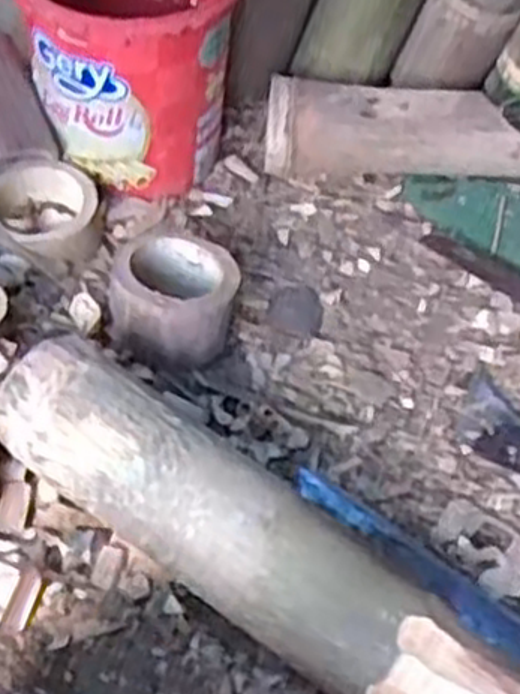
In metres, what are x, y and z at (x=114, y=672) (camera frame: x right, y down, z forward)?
(-0.074, 0.166, 0.547)

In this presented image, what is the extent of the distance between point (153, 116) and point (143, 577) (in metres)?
0.301

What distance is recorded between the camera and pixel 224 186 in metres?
0.777

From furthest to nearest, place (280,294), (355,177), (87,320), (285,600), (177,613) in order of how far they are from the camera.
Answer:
1. (355,177)
2. (280,294)
3. (87,320)
4. (177,613)
5. (285,600)

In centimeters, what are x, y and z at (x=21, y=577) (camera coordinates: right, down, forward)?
(-12.5, 12.1, 55.8)

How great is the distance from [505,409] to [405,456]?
0.080 metres

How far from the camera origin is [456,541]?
2.000ft

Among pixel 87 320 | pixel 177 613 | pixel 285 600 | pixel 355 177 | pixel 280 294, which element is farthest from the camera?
pixel 355 177

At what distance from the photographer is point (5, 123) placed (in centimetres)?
69.8

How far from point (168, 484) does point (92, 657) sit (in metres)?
0.103

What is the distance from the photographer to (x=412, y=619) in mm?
502

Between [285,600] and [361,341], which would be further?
[361,341]

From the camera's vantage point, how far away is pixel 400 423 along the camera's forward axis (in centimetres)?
66.5

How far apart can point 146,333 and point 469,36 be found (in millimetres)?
367

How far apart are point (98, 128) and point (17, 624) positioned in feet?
1.064

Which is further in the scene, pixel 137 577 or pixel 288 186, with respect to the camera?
pixel 288 186

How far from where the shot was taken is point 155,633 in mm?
559

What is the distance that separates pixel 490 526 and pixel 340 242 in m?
0.235

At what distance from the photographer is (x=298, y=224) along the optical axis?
2.488 ft

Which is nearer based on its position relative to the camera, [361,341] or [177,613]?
[177,613]

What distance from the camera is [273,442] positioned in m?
0.632

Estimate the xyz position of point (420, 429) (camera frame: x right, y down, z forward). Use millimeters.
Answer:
(97, 50, 665)

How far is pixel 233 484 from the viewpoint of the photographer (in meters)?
0.525
